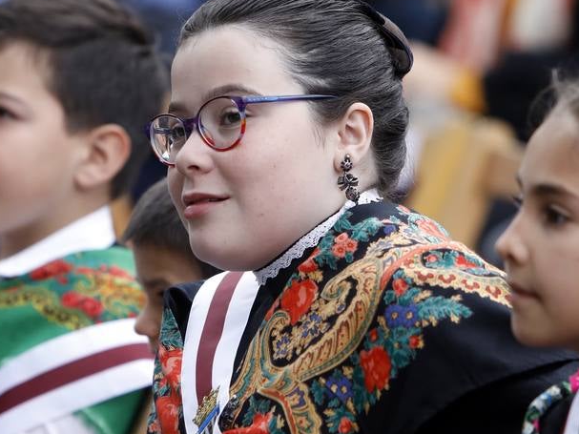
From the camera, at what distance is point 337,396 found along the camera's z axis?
154 inches

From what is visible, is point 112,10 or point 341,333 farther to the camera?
point 112,10

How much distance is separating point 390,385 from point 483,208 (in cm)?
370

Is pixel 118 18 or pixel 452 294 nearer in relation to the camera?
pixel 452 294

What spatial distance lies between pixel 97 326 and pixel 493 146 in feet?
7.92

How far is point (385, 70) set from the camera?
4.26 m

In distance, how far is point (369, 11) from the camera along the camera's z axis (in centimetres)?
432

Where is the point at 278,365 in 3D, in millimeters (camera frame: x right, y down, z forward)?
(-13, 166, 4014)

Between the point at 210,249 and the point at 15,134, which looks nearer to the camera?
the point at 210,249

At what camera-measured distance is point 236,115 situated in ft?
13.4

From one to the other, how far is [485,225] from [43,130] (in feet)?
9.50

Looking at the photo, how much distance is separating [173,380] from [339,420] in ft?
1.82

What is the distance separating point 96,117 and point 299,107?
1.47 meters

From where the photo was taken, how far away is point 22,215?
5.41 meters

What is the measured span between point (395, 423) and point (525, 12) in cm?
550

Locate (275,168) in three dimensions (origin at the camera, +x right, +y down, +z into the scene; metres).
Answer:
(-0.02, -0.06, 4.07)

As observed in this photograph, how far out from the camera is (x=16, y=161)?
17.6ft

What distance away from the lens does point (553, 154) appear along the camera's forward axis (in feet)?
12.0

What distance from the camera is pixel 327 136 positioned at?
163 inches

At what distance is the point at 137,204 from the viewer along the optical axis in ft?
16.8

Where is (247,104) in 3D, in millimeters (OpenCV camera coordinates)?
(-48, -128, 4077)
